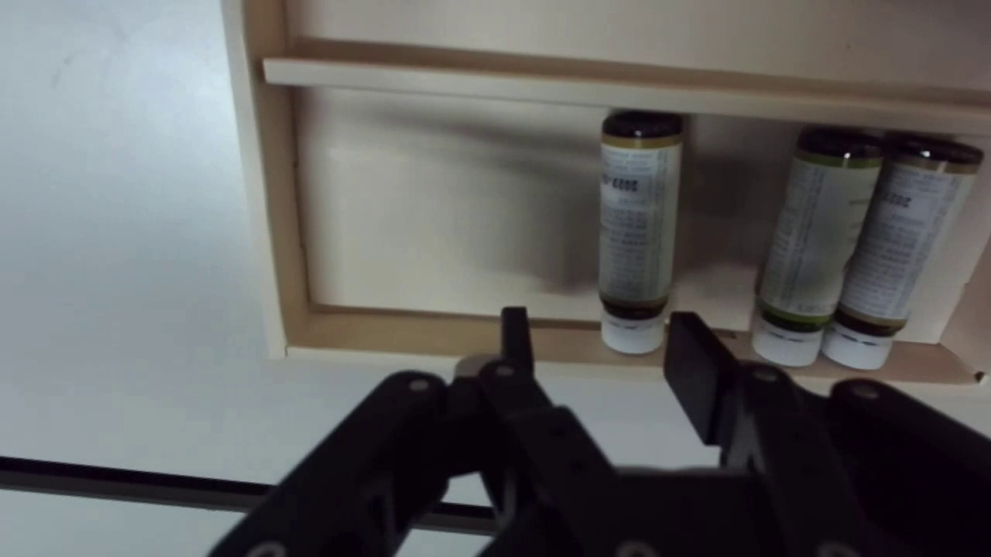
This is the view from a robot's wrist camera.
Prompt: Does the width of the lone bottle at x=642, y=217 exceed 60 millimetres?
Response: no

Prompt: Let me know the length of the lone bottle at x=642, y=217.
Response: I make the lone bottle at x=642, y=217 about 81 millimetres.

Prompt: What is the depth value of the divider at x=542, y=87?
Response: It's 159 millimetres away.

